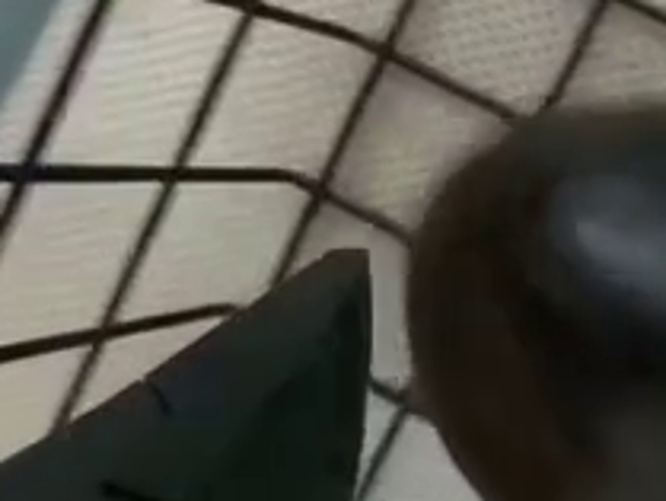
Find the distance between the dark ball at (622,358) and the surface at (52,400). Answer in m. 0.120 m
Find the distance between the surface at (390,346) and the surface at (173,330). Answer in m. 0.039 m
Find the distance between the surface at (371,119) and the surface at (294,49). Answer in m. 0.018 m
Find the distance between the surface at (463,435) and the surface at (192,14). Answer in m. 0.093 m
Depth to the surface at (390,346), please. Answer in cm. 17.8 cm
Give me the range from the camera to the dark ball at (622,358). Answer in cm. 11.0 cm
